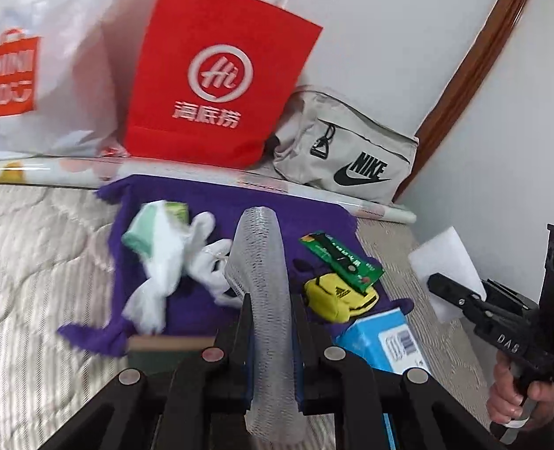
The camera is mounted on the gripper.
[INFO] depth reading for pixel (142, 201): 29 centimetres
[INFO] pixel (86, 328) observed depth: 17 centimetres
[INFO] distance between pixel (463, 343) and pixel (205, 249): 53 centimetres
